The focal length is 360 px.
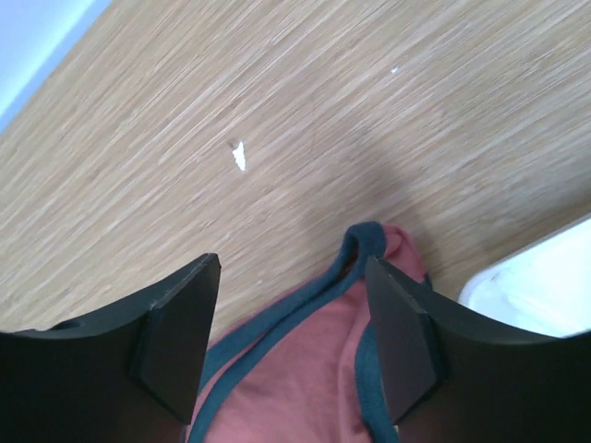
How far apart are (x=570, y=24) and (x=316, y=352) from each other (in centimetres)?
22.6

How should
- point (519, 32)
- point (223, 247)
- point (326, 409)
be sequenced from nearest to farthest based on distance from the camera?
1. point (519, 32)
2. point (326, 409)
3. point (223, 247)

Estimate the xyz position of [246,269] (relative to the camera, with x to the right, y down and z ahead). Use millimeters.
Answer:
(-36, 34, 255)

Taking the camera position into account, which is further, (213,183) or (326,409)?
(213,183)

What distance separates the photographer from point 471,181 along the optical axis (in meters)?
0.20

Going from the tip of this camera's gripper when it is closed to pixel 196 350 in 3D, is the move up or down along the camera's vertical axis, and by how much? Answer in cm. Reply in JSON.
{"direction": "down", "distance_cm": 2.4}

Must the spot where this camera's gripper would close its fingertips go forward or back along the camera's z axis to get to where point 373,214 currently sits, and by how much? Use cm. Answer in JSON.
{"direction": "forward", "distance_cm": 6.8}

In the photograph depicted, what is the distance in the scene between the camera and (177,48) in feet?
0.93

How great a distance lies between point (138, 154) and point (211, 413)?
21.0 cm

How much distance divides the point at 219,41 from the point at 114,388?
25.8 cm

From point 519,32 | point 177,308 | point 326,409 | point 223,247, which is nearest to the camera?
point 177,308

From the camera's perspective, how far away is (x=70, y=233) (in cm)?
33.5

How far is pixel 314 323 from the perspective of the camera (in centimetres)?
23.2

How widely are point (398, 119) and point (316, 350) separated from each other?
15.2 centimetres

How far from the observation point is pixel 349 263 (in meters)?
0.22

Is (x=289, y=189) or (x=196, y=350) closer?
(x=196, y=350)

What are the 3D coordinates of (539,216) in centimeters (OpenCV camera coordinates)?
(12.4, -0.2, 18.2)

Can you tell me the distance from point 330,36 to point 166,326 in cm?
20.7

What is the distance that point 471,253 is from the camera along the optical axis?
0.20m

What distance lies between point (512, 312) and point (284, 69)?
0.654ft

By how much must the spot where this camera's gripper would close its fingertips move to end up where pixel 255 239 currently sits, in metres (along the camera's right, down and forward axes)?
(-0.026, -0.005, 0.102)

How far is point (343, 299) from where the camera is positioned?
0.22 metres

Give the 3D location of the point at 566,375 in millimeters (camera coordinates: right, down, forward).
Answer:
(33, 19, 44)

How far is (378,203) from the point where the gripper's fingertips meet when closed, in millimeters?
89

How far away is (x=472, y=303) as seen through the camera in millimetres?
190

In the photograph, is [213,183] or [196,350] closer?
[196,350]

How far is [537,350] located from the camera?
0.04 metres
